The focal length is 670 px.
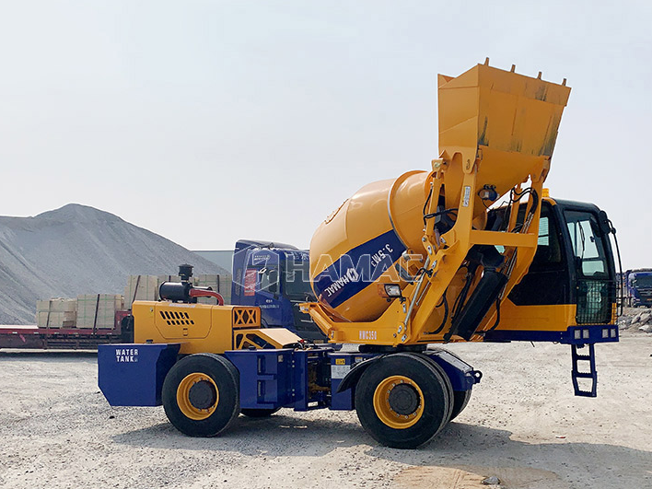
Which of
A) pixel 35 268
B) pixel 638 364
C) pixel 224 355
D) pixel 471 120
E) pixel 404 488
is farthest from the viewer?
pixel 35 268

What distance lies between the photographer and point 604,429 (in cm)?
963

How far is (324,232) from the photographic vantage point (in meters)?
9.88

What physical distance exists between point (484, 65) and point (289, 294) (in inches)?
468

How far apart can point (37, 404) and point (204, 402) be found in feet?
14.0

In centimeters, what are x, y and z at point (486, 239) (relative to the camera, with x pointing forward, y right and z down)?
(795, 190, -5)

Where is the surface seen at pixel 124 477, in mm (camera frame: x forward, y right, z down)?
(7007, -2091, 2422)

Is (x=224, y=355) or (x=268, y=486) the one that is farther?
(x=224, y=355)

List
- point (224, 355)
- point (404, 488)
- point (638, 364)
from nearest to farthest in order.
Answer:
point (404, 488) → point (224, 355) → point (638, 364)

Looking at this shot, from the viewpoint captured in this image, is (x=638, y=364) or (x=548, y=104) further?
(x=638, y=364)

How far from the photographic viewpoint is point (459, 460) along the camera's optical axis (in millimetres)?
7666

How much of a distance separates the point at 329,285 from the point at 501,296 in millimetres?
2417

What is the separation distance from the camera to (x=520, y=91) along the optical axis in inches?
313

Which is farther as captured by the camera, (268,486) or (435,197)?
(435,197)

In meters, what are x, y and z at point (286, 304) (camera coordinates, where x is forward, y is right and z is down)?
(18.55, -1.08, 1.65)

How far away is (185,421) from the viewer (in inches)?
365

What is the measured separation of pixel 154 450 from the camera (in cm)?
833

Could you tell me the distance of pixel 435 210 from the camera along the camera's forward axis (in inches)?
321

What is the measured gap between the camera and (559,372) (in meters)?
16.6

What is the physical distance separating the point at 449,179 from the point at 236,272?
41.6 ft

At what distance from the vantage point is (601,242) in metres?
8.71

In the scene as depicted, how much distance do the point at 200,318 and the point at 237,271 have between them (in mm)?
10114

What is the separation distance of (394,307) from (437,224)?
4.03 feet
